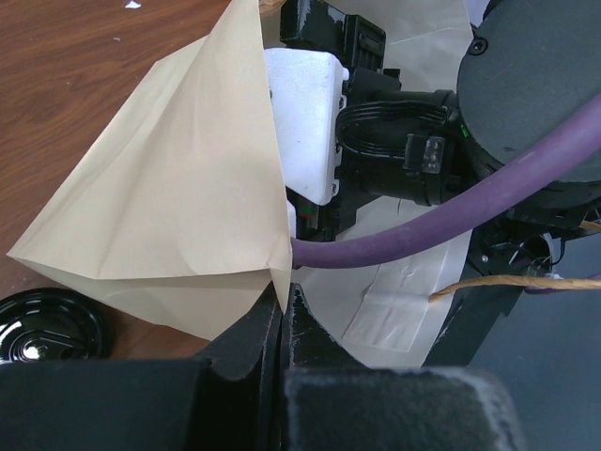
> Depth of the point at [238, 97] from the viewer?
~5.1 inches
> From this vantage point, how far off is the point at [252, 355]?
~3.0 inches
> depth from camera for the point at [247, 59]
~5.1 inches
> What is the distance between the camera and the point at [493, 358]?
~17.9 inches
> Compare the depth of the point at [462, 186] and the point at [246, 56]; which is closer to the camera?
the point at [246, 56]
